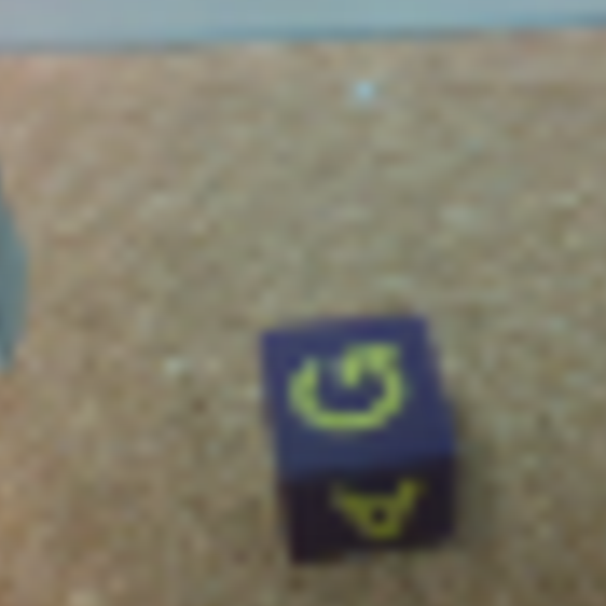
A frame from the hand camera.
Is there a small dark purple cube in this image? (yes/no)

yes

